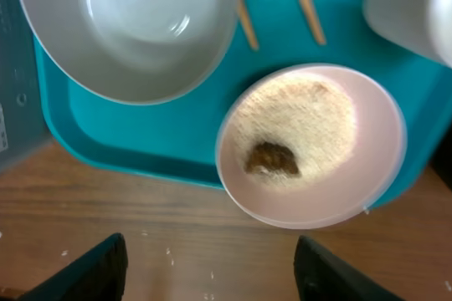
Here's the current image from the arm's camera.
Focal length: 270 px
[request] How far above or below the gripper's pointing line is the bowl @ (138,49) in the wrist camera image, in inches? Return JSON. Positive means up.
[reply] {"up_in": 2.2}
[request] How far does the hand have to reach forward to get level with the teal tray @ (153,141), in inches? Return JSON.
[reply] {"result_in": 5.5}
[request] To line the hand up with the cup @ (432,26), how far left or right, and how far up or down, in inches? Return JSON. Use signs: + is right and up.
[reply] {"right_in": 3.8, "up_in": 2.8}
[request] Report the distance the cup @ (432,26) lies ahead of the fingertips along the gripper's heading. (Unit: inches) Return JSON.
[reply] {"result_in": 2.2}
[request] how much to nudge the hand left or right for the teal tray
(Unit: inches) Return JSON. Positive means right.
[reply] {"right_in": -1.9}
